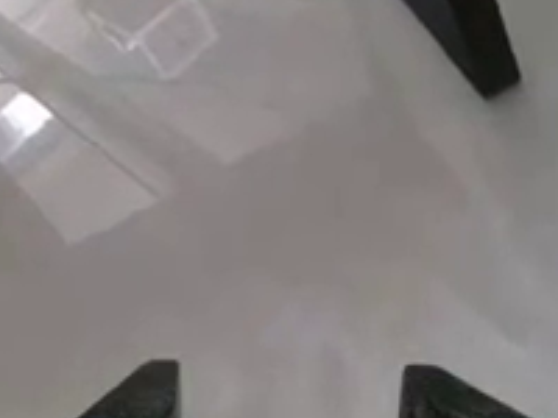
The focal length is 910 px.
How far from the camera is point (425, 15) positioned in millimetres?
286

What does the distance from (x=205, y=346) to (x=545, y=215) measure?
0.093 metres

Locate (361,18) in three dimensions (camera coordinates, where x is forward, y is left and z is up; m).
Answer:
(0.311, -0.027, 0.065)

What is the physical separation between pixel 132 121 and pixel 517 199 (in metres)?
0.149

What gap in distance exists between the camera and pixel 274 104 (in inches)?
11.75

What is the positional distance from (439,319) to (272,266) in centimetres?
5.3

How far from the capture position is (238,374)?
23.0cm

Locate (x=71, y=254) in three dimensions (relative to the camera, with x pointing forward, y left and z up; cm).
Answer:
(29.0, 6.8, -1.5)

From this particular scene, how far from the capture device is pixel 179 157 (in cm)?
30.0

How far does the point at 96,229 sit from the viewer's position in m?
0.293

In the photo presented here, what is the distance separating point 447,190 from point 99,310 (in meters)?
0.107

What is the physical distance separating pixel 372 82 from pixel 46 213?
120 mm

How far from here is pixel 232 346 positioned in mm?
237

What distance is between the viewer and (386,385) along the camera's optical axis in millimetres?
212

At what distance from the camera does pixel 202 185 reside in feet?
0.937

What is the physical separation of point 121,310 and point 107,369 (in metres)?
0.020

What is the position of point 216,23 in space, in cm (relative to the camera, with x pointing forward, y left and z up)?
(34.5, 2.5, 7.0)

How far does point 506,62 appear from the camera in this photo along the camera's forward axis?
0.248m
